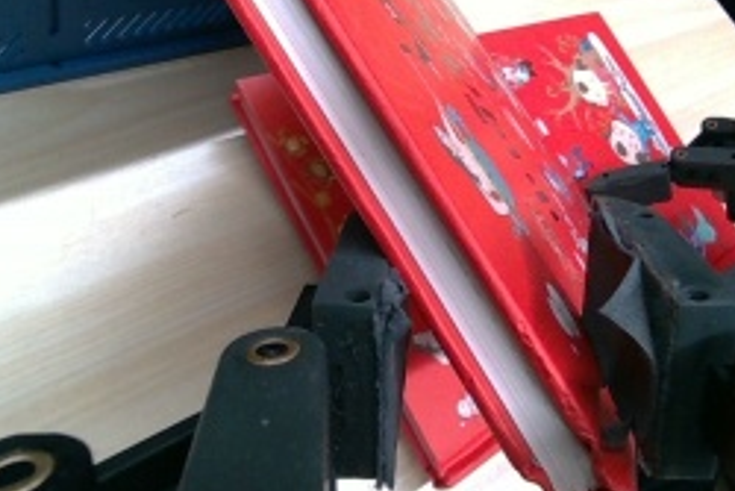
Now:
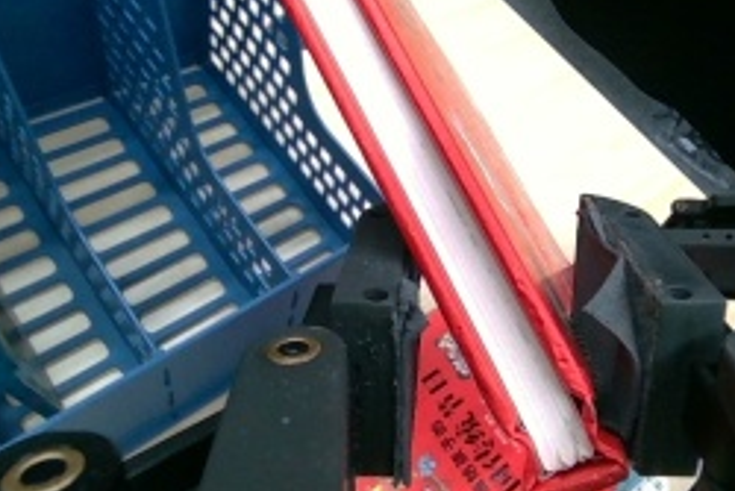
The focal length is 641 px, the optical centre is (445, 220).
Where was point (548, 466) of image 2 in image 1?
moved
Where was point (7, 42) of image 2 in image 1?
out of view
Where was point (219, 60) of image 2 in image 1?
out of view
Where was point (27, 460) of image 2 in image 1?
on the gripper
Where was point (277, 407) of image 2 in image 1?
on the gripper
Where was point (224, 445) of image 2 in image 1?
on the gripper
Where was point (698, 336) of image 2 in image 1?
on the gripper
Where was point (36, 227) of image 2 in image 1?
out of view
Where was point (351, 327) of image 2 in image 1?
on the gripper
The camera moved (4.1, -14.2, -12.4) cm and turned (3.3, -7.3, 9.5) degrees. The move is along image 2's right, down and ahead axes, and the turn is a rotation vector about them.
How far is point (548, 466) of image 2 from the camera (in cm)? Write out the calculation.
Match in image 1: it moved, so can't triangulate
Depth ≈ 8.8 cm
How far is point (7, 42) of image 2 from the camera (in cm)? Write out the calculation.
Match in image 1: out of view, so can't triangulate
Depth ≈ 41.9 cm
